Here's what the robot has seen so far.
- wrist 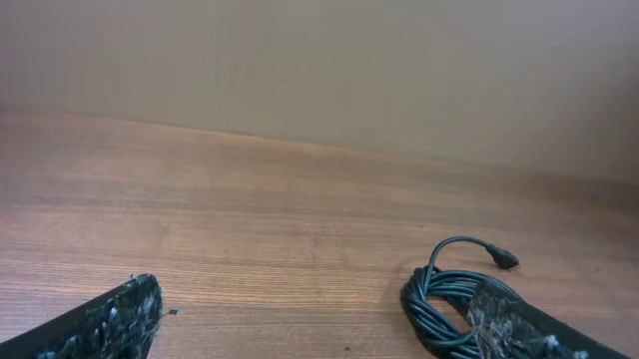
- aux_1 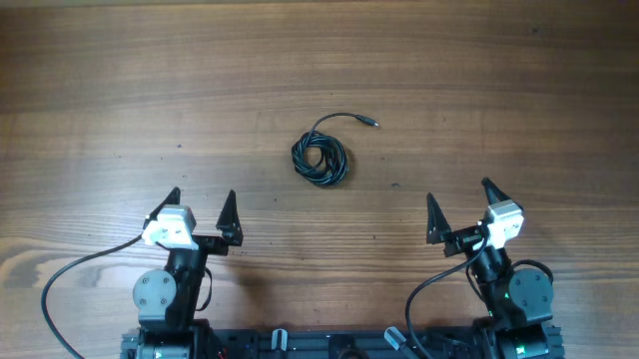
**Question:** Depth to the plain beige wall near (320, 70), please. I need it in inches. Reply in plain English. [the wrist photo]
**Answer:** Looks like 22.4 inches.

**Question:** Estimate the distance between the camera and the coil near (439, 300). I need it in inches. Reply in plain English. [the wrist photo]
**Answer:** The depth is 13.4 inches.

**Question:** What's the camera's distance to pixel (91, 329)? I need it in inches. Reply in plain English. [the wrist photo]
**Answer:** Approximately 2.6 inches.

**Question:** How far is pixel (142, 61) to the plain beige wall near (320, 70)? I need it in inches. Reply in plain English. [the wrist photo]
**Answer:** Just about 11.6 inches.

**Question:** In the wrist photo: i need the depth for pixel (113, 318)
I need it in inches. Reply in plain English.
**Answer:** 2.9 inches.

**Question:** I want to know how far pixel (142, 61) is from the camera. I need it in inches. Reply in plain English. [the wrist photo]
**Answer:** The depth is 20.8 inches.

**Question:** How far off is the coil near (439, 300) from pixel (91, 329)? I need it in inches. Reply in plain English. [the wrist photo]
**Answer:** Best guess: 13.3 inches.

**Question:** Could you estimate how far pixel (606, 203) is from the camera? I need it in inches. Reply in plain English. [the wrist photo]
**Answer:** Estimated at 25.9 inches.

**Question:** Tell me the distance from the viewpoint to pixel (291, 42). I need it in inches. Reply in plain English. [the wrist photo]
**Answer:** Roughly 21.2 inches from the viewpoint.

